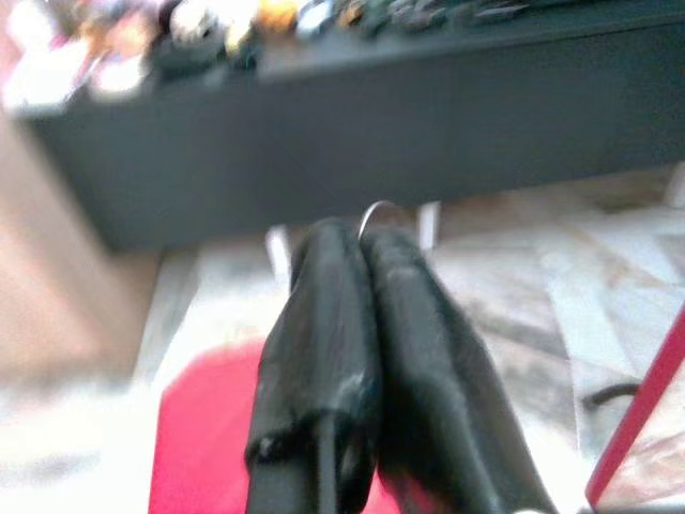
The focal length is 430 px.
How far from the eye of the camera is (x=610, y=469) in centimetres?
41.6

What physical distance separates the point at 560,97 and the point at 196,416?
2.930ft

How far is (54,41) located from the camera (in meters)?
0.805

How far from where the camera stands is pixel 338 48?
0.832m

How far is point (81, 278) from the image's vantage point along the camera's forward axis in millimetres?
854

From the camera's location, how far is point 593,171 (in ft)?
3.247

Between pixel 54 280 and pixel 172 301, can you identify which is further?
pixel 172 301

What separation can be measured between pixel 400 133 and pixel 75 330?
76.4cm

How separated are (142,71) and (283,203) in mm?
367

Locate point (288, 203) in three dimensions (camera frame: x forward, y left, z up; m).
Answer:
(0.935, 0.101, 0.109)

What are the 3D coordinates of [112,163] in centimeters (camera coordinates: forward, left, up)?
(82.8, 43.0, 17.6)

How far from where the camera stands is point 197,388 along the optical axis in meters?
0.414

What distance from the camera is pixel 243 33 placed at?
78.0 cm

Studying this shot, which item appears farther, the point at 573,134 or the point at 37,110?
the point at 573,134

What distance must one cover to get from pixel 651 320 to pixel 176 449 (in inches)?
40.38

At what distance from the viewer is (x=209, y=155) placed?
846 mm

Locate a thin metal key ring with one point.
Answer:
(375, 209)

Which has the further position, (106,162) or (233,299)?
(233,299)
